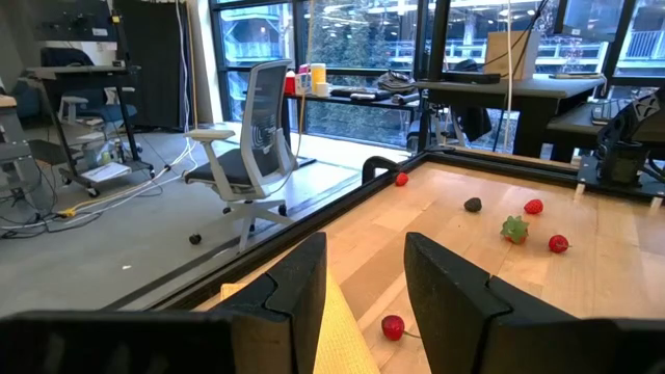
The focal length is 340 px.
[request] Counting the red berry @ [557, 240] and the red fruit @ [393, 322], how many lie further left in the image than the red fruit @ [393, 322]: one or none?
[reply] None
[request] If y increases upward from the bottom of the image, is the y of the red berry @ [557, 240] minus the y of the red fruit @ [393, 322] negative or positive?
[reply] Positive
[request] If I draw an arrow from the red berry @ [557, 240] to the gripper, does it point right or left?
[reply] Left
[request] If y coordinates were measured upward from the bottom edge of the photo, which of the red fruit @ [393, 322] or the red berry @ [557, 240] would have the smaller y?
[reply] The red fruit
